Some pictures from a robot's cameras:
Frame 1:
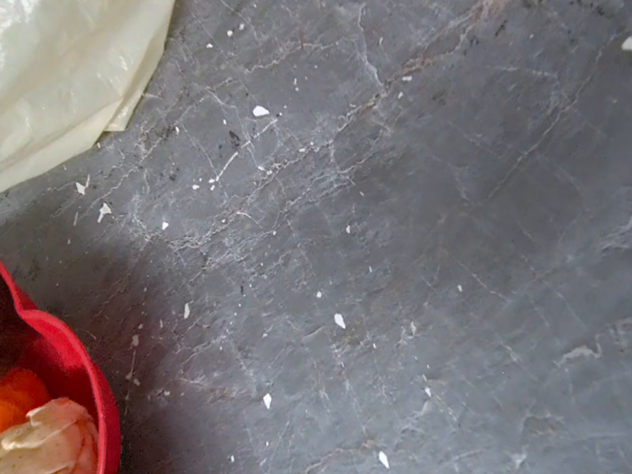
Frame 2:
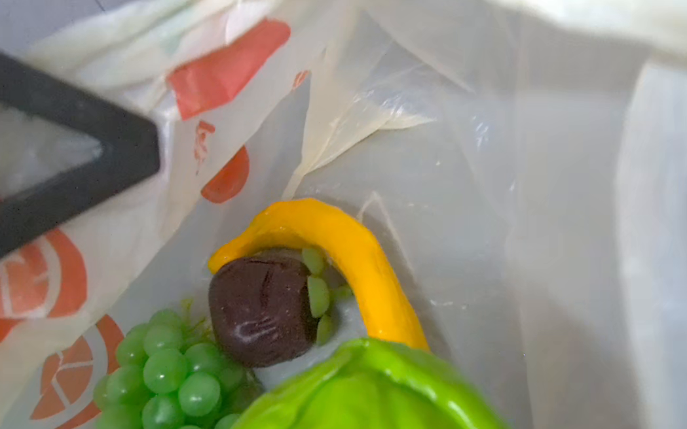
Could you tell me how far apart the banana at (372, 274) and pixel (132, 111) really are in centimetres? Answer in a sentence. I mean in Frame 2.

Measured in 3D, the distance from the banana at (372, 274) to pixel (132, 111) is 14.4 cm.

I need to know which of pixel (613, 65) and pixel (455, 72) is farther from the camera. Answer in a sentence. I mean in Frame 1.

Looking at pixel (613, 65) and pixel (455, 72), the one further back is pixel (455, 72).

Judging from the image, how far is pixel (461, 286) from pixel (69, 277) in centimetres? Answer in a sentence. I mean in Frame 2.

The distance separating pixel (461, 286) and pixel (69, 277) is roughly 18.2 cm.

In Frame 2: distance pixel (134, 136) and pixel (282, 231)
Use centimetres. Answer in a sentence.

Between pixel (134, 136) and pixel (282, 231), the distance is 15.3 cm.

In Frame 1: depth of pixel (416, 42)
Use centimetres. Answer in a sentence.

The distance between the lens and pixel (416, 42) is 21.0 cm.

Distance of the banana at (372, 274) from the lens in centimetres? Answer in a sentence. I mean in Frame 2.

Along the camera's viewing axis, the banana at (372, 274) is 23.4 cm out.

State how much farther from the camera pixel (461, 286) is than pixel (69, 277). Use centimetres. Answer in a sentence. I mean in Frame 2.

Along the viewing axis, pixel (461, 286) lies beyond pixel (69, 277) by 11.0 cm.

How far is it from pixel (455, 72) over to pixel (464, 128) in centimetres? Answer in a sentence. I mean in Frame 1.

The Euclidean distance from pixel (455, 72) to pixel (464, 128) measures 2.4 cm.

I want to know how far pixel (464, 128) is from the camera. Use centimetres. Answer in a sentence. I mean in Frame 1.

In camera coordinates, pixel (464, 128) has a depth of 19.7 cm.

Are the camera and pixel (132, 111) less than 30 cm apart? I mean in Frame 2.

Yes.

